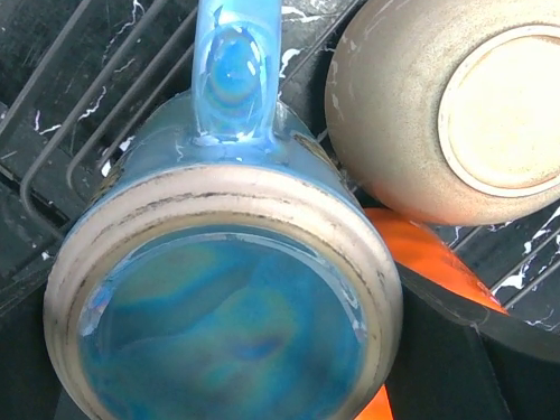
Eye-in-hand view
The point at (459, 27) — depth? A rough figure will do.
about 17cm
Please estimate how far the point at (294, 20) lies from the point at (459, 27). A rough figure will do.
about 10cm
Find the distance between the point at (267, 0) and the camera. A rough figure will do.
about 11cm
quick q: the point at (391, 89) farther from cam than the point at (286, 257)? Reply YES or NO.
YES
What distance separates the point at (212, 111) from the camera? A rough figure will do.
about 11cm
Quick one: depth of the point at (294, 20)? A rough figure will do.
about 24cm
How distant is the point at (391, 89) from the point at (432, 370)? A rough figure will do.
about 11cm
